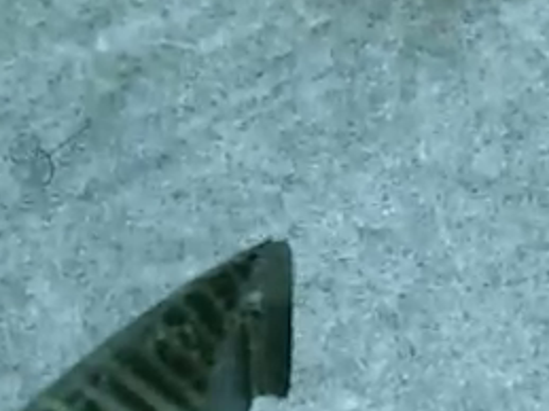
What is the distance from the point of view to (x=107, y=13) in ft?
0.727

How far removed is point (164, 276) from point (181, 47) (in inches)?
2.09

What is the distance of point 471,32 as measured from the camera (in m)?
0.205

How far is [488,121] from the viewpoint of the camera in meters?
0.208

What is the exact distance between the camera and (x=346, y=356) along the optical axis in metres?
0.222

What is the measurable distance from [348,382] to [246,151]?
0.058m

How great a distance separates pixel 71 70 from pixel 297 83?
0.175 ft

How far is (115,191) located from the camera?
0.227m

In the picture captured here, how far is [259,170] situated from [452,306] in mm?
53

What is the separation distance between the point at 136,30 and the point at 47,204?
0.151 ft

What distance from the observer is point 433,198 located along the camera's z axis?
21.3cm

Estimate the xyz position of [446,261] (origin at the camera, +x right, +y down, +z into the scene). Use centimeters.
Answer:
(3.8, 1.3, 21.4)

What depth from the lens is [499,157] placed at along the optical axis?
0.208 meters

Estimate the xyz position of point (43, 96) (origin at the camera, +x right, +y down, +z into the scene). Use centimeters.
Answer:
(-5.4, -2.6, 22.8)

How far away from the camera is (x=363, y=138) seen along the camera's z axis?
214 mm

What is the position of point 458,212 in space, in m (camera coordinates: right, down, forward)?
(0.041, 0.002, 0.212)

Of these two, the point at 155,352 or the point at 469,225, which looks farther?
the point at 469,225

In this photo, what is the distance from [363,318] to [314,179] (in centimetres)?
3.4

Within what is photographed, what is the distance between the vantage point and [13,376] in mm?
239

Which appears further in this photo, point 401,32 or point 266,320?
point 401,32
